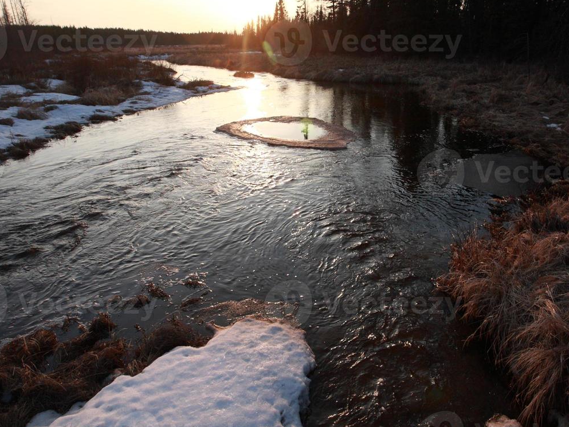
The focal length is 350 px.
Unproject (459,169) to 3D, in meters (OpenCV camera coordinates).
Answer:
(5.62, -1.41, 10.51)

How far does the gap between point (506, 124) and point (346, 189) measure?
10099 millimetres

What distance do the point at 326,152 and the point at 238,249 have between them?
22.1 ft

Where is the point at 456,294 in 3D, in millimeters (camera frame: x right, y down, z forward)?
(2691, 1264, 5252)

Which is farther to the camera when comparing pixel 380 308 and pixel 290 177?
pixel 290 177

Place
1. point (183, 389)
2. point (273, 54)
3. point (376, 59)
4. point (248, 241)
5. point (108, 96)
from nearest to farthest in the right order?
point (183, 389) → point (248, 241) → point (108, 96) → point (376, 59) → point (273, 54)

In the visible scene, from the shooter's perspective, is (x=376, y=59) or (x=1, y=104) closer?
(x=1, y=104)

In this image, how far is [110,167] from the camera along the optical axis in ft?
38.8

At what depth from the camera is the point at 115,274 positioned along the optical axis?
664 cm

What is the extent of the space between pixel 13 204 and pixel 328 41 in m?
43.9

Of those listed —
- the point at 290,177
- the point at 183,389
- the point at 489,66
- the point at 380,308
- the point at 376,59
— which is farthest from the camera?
the point at 376,59

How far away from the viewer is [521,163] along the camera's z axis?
34.5ft

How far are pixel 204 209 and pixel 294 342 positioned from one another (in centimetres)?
487

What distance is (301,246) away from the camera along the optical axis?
23.5 ft

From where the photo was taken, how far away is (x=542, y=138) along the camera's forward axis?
1225 centimetres

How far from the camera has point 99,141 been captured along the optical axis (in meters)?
14.8

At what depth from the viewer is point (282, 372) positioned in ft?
14.1

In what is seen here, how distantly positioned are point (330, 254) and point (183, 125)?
12679mm

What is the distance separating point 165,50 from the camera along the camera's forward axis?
77.0 meters

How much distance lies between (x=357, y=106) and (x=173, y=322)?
60.7ft

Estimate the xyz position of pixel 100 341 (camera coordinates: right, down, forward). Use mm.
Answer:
(-2314, 1636, 5109)

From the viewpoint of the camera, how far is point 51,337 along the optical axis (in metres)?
5.11

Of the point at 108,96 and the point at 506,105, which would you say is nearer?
the point at 506,105
